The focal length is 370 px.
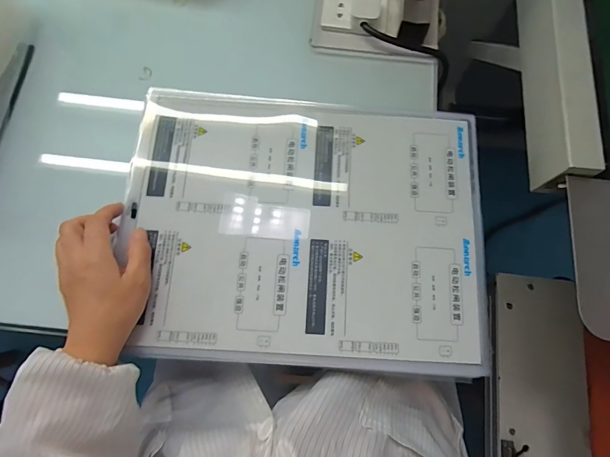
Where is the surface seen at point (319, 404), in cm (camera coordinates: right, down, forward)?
(1.4, 15.9, 33.4)

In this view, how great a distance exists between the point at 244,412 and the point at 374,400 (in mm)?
132

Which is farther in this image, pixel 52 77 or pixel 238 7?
pixel 238 7

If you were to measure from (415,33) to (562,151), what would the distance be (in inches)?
9.12

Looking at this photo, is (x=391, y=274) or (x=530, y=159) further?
(x=530, y=159)

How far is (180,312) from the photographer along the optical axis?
37.5 cm

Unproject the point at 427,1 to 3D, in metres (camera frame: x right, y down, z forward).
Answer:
(0.158, -0.293, 0.472)

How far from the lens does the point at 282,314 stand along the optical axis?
0.375 m

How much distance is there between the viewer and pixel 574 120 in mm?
416

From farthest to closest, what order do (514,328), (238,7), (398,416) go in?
(514,328) > (238,7) > (398,416)

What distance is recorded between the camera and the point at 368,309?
0.377 meters

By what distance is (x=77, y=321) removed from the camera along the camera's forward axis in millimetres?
339

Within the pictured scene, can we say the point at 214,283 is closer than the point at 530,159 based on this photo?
Yes

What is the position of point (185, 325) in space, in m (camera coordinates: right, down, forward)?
(-0.119, 0.096, 0.371)

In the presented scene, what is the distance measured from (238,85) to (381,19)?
305mm

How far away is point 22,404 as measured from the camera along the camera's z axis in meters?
0.290

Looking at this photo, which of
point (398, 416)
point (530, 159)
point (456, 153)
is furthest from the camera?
point (530, 159)

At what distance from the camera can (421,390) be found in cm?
43.5

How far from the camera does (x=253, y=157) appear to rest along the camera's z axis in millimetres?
418

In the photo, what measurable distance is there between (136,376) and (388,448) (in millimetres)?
236

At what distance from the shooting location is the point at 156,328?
0.374 meters

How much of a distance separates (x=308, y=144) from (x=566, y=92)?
1.019 feet

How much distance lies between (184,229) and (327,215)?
6.06 inches
